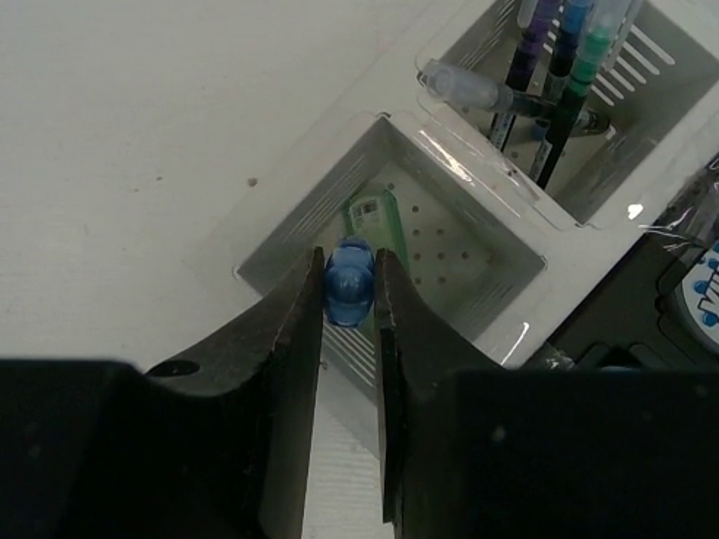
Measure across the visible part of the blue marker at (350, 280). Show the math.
Physical span ≈ 2.3 cm
Edges: (350, 238), (350, 327)
Span in the image = 327 - 238 = 89 px
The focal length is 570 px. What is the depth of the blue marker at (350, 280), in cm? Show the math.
Distance from the camera = focal length * physical span / span in the image = 570 * 2.3 / 89 = 14.7 cm
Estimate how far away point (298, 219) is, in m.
0.208
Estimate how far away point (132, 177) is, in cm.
33.4
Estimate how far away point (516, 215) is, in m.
0.190
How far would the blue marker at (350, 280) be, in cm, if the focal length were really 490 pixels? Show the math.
Distance from the camera = focal length * physical span / span in the image = 490 * 2.3 / 89 = 12.7 cm
